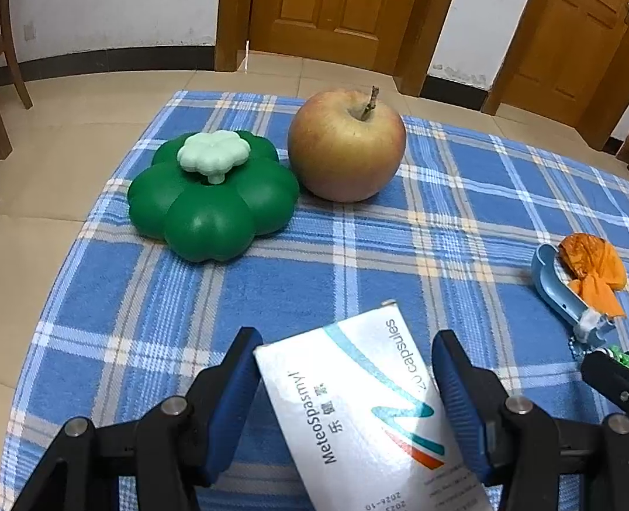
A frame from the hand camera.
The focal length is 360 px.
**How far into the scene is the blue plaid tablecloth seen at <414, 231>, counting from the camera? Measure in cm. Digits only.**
21.1

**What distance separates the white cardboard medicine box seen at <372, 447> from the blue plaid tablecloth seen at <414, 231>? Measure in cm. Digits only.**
14.6

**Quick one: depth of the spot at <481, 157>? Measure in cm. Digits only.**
28.1

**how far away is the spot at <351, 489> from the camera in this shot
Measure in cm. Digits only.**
8.4

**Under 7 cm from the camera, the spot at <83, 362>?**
No.

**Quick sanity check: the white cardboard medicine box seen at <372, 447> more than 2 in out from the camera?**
Yes.

